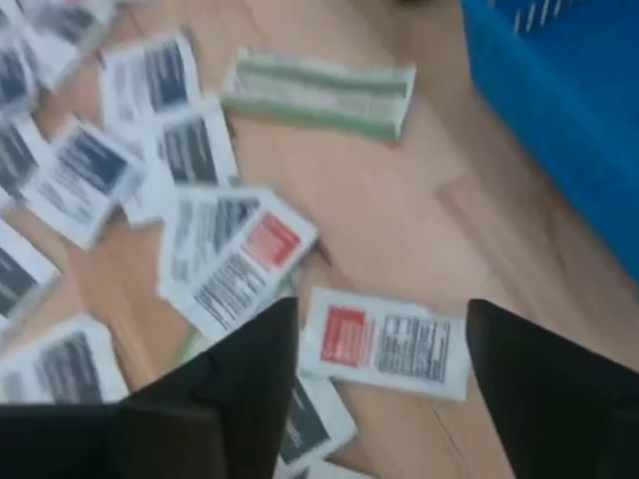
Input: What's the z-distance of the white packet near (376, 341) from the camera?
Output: 16.6 cm.
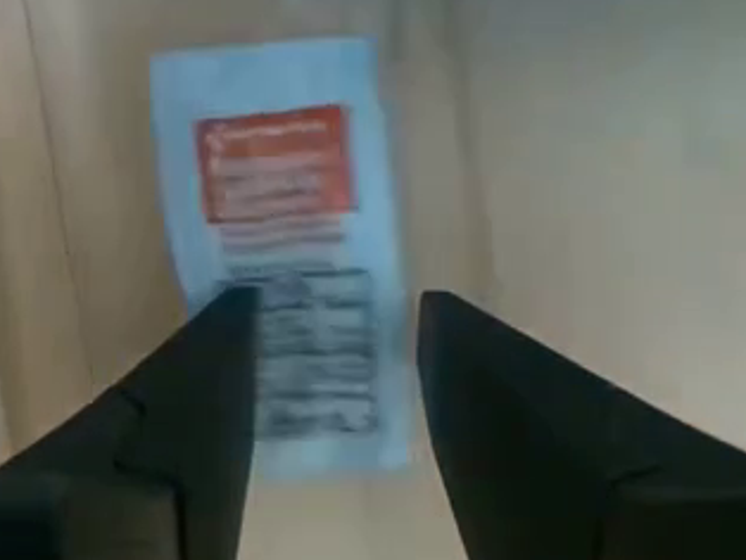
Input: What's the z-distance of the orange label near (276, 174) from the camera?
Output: 10.8 cm.
